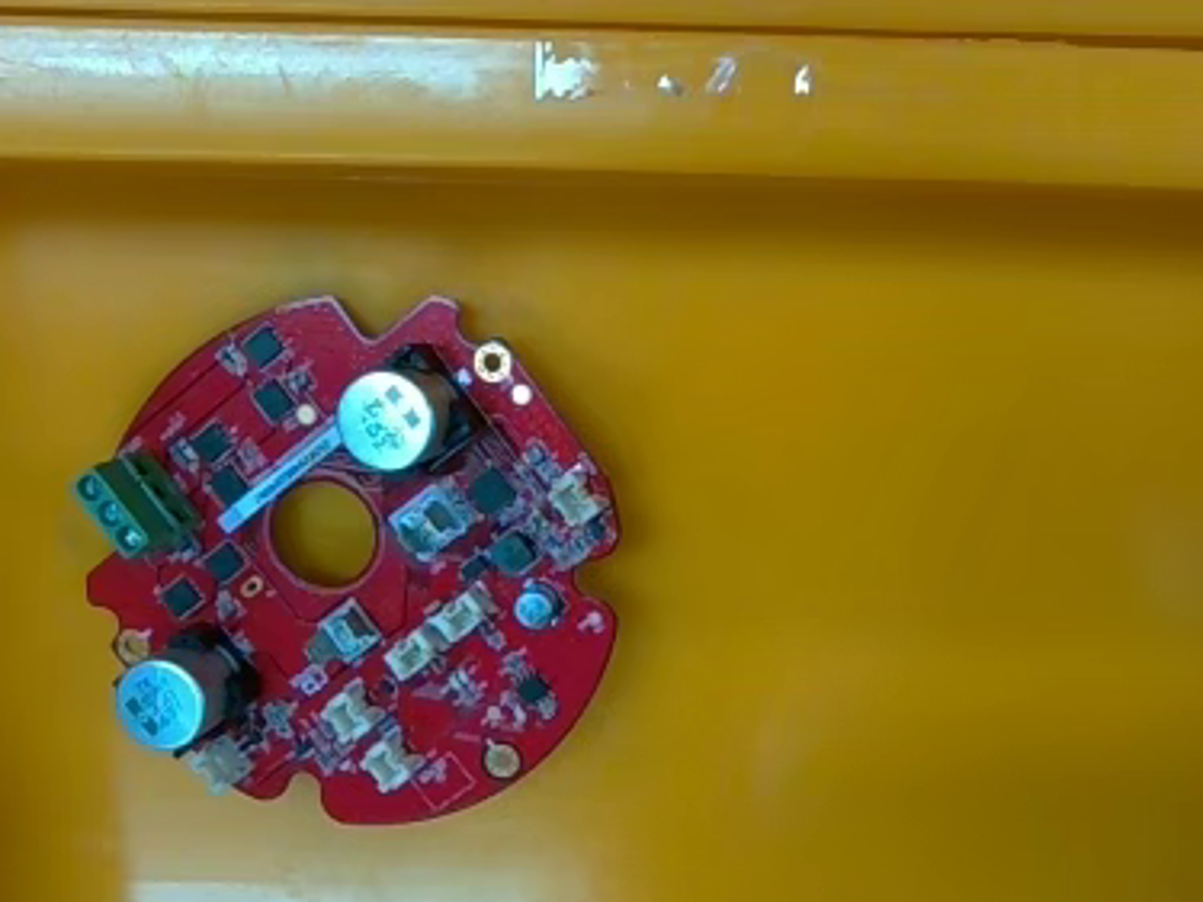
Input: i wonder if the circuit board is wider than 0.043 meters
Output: yes
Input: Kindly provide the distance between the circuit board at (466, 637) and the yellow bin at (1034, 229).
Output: 0.117 meters
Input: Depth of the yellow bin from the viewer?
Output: 0.209 meters
